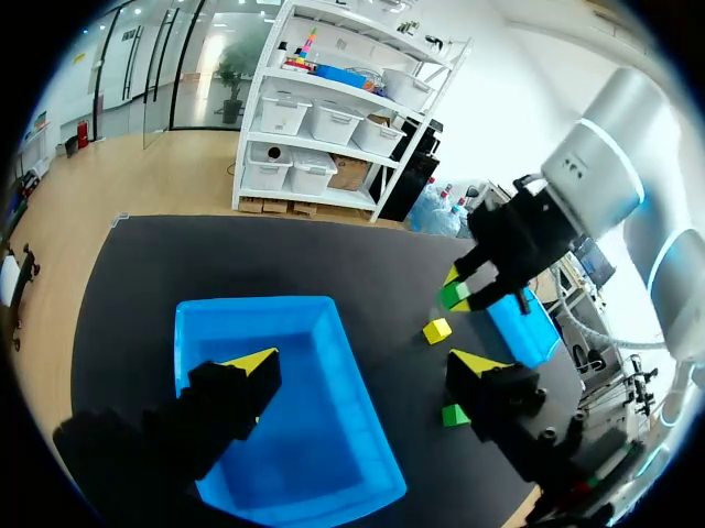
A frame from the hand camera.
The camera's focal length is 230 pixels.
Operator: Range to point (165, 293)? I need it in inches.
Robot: 9.0
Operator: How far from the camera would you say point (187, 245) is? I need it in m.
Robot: 0.289
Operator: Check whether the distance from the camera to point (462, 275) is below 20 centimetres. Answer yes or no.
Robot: no
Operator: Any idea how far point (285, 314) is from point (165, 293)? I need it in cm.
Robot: 18.4
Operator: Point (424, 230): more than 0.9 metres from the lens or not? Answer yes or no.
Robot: yes
